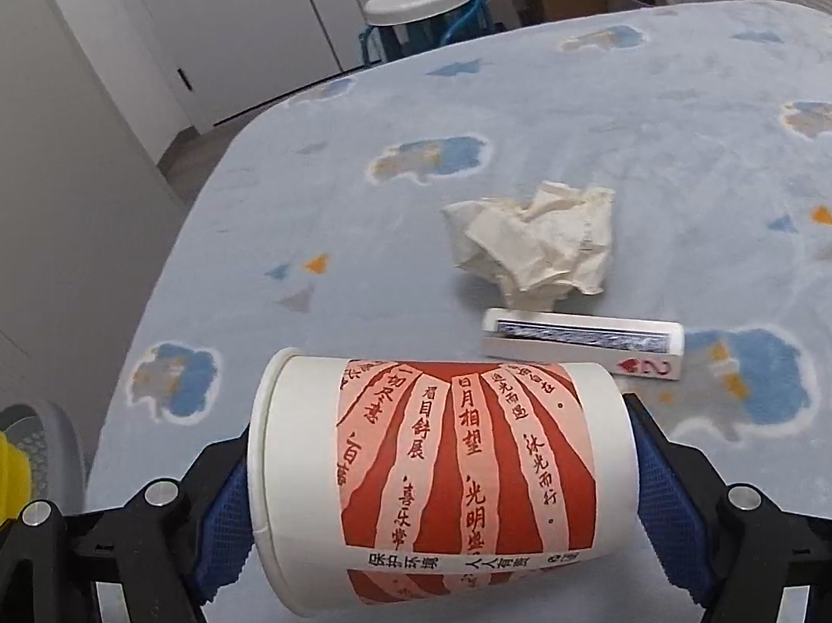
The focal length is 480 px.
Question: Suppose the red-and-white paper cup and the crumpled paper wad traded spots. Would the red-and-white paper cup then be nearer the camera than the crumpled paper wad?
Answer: no

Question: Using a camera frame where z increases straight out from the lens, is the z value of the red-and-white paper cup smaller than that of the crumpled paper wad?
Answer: yes

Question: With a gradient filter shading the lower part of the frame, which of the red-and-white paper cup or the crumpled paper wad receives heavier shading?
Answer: the red-and-white paper cup

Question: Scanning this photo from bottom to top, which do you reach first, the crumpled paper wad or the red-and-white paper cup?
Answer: the red-and-white paper cup

